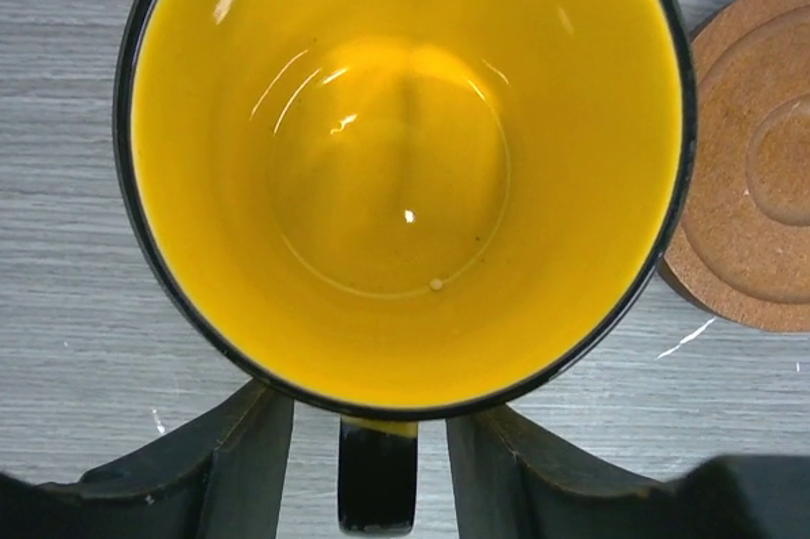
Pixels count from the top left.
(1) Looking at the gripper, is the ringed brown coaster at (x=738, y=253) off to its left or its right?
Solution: right
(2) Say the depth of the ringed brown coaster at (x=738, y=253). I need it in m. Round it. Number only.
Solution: 0.17
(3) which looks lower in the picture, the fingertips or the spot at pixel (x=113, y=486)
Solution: the spot at pixel (x=113, y=486)
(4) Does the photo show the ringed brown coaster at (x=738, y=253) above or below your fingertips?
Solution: above
